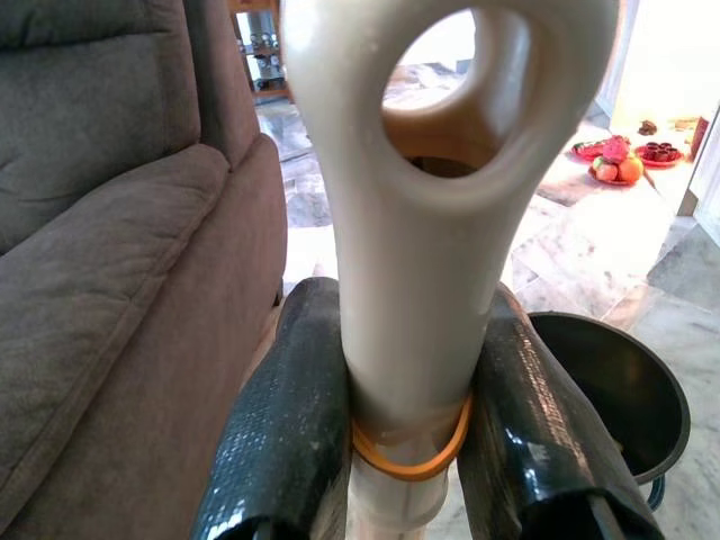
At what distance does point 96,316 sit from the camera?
0.472m

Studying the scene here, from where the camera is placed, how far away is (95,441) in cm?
43.9

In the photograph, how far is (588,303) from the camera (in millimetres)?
1105

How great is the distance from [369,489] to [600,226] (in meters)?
1.439

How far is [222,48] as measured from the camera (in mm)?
825

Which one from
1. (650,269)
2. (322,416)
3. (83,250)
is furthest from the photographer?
(650,269)

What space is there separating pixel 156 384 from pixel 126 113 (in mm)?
418

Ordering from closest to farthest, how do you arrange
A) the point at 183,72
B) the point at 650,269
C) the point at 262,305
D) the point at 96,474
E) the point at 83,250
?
the point at 96,474, the point at 83,250, the point at 183,72, the point at 262,305, the point at 650,269

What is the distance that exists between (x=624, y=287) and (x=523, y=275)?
0.240m

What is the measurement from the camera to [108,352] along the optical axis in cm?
46.2

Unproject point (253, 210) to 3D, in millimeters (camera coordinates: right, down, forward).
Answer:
(-213, -112, 885)

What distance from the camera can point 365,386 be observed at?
0.214 feet

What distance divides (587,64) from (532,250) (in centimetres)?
131.5

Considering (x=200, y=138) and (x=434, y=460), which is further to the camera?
(x=200, y=138)

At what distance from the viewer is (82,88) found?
2.216ft

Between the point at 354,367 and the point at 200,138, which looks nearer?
the point at 354,367

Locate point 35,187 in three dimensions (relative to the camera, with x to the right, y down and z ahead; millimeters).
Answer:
(-523, -130, 726)

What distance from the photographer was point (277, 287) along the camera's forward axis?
108.7cm

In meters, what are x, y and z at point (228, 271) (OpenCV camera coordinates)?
(-0.227, 0.005, 0.770)

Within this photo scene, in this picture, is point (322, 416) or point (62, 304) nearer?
point (322, 416)

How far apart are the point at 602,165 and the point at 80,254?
1.517m

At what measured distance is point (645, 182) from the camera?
148.7 centimetres

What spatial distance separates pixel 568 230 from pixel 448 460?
140.2cm
